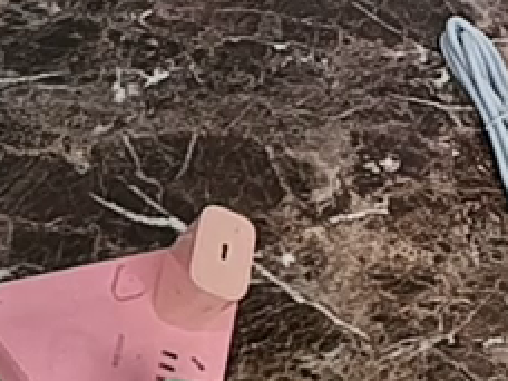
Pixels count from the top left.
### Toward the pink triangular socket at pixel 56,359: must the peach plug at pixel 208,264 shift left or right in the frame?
left

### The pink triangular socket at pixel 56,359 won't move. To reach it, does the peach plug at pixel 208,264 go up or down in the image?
down

